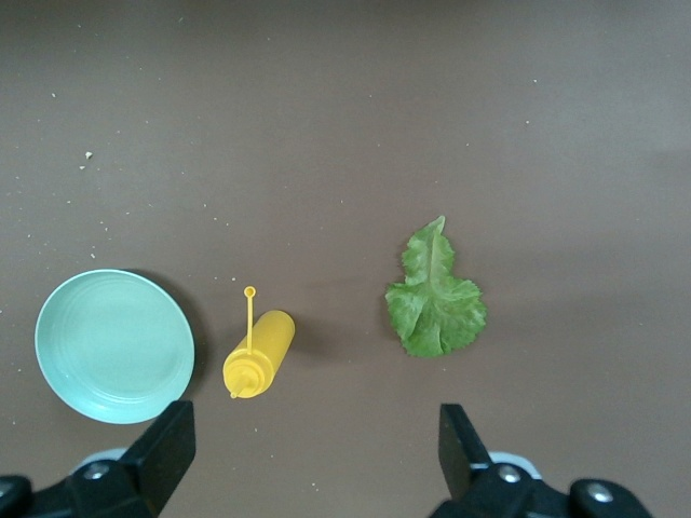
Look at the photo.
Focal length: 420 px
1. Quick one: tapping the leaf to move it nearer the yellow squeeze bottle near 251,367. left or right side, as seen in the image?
right
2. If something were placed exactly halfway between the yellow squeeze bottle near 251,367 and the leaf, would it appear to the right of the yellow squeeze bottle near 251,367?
yes
